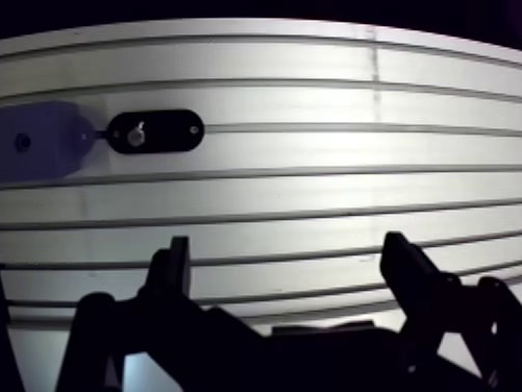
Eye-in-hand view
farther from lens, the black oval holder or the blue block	The black oval holder
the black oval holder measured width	4.5 centimetres
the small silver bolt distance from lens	37.4 centimetres
